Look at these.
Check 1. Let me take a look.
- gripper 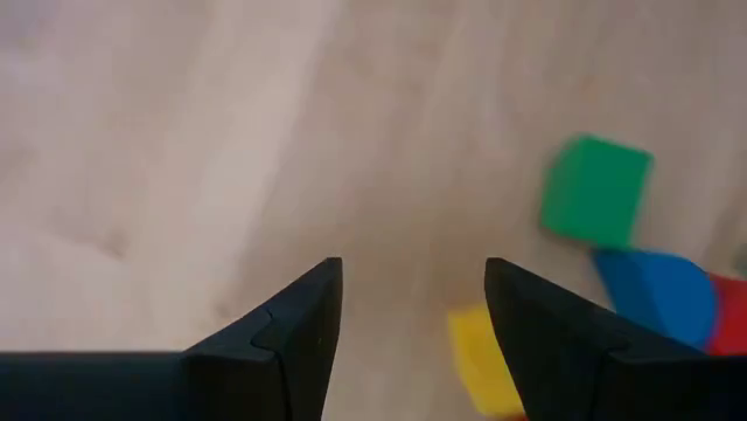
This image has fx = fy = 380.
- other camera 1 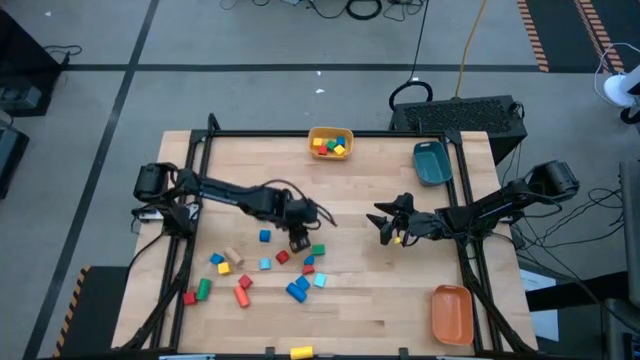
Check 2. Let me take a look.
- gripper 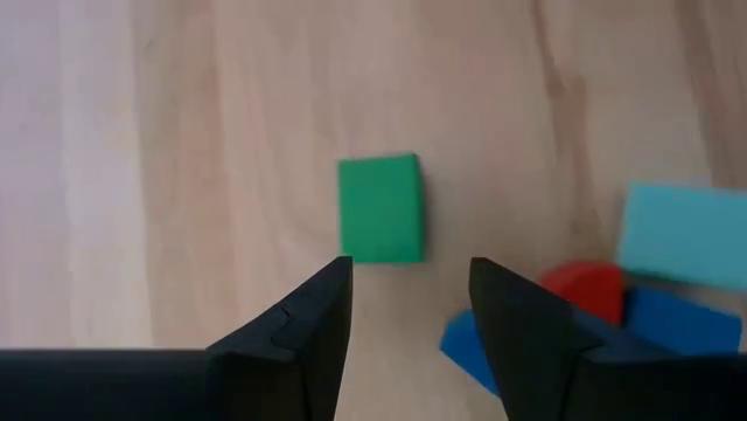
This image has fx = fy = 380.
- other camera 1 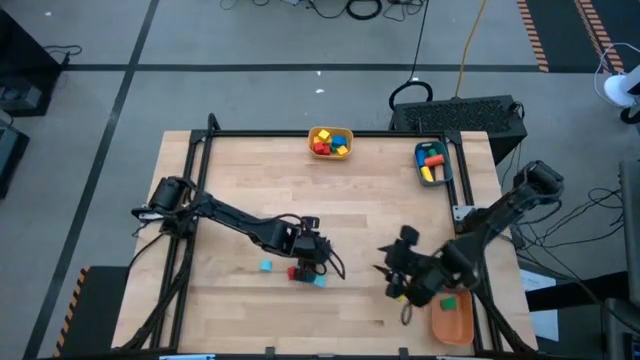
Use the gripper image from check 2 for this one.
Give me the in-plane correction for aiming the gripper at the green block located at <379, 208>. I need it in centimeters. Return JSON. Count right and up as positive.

{"right_cm": -0.9, "up_cm": 1.2}

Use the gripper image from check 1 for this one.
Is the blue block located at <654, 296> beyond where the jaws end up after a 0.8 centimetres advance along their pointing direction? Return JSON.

{"estimate": true}

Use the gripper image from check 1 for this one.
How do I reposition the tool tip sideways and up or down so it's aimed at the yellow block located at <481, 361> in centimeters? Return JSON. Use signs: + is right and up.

{"right_cm": 2.7, "up_cm": -4.0}

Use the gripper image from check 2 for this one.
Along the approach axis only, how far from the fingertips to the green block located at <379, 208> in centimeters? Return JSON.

{"estimate_cm": 2.9}

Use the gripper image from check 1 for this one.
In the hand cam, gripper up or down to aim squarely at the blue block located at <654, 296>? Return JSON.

{"estimate": "down"}

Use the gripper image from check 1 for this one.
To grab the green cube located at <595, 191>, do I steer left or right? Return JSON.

{"estimate": "right"}

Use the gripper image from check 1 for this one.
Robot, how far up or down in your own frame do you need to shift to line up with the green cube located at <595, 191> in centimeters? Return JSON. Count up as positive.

{"up_cm": 1.6}

